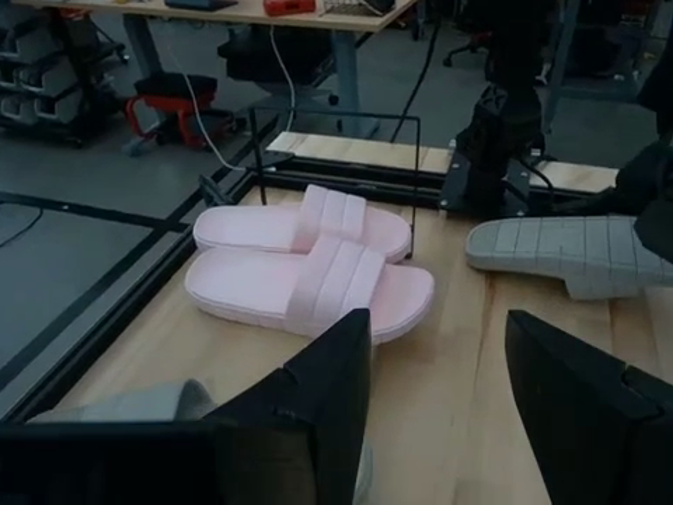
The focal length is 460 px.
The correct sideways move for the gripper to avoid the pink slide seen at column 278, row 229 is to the right.
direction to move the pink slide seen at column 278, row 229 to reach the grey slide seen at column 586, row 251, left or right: right
